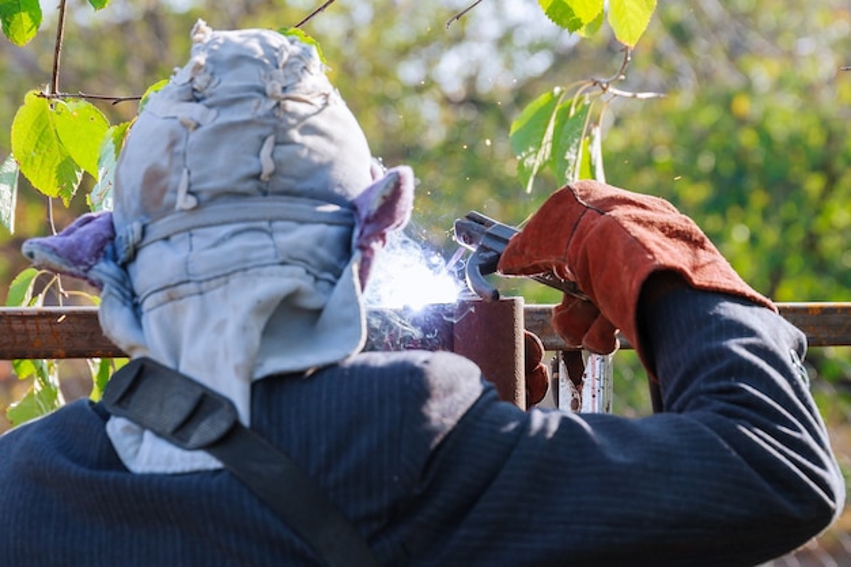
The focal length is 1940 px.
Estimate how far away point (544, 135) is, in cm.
220.4
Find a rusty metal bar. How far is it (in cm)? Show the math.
Location: (494, 343)
Opposite edges: (476, 299), (524, 408)
Size in the image = sqrt((524 - 476)^2 + (408 - 299)^2) = 119 px
Real size: about 10.7 cm
Distance = focal length * real size / size in the image = 1940 * 10.7 / 119 = 174.4 cm
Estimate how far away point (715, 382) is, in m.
1.522
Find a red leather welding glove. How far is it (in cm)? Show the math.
Location: (615, 257)
Opposite edges: (506, 249), (770, 301)
Size in the image = sqrt((770 - 506)^2 + (301 - 249)^2) = 269 px
Real size: about 22.5 cm
Distance = focal length * real size / size in the image = 1940 * 22.5 / 269 = 162.3 cm
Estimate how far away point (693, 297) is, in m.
1.571
